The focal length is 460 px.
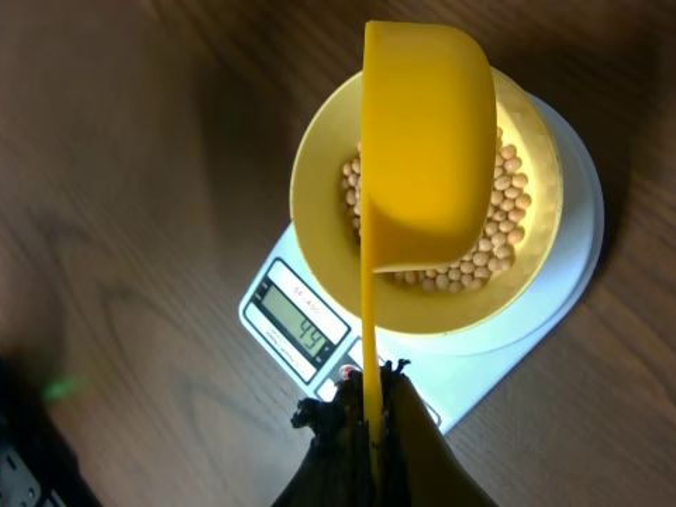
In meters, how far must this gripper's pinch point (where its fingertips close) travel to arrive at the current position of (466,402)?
0.172

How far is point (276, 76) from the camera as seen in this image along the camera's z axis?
311mm

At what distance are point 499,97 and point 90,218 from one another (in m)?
0.357

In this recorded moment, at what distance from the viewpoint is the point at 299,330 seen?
11.70 inches

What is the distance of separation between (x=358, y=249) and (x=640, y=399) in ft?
0.543

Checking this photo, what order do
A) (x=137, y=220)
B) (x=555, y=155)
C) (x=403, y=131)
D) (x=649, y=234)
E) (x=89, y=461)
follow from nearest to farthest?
(x=403, y=131), (x=555, y=155), (x=649, y=234), (x=137, y=220), (x=89, y=461)

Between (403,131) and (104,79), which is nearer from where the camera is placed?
(403,131)

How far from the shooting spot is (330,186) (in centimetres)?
23.0

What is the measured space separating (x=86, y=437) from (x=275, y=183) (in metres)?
0.303

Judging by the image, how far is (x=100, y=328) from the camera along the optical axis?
0.405 m

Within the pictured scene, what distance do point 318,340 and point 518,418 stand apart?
0.127m

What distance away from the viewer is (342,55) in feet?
0.946

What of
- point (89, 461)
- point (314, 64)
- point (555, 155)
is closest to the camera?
point (555, 155)

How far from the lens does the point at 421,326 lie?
199 millimetres

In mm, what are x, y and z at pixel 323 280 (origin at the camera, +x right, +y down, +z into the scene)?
(-6, 13, 213)

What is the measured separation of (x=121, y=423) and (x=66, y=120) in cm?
26.6

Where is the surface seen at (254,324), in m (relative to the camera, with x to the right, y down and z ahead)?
(-0.056, 0.048, 0.314)

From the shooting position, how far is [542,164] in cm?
16.8

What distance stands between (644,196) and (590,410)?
11.6 cm

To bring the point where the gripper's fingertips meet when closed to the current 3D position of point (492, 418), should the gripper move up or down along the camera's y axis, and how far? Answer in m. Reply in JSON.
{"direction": "down", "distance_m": 0.062}

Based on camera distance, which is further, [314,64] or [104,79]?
[104,79]

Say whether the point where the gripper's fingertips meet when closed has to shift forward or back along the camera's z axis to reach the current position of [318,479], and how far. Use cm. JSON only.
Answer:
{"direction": "back", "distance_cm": 3.5}

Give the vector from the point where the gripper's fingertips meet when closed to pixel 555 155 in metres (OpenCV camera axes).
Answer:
(0.074, -0.070, 0.066)

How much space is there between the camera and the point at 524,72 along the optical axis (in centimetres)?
24.3

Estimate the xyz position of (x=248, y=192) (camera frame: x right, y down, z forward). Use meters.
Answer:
(-0.063, -0.043, 0.326)

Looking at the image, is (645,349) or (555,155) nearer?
(555,155)

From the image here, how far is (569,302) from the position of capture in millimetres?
220
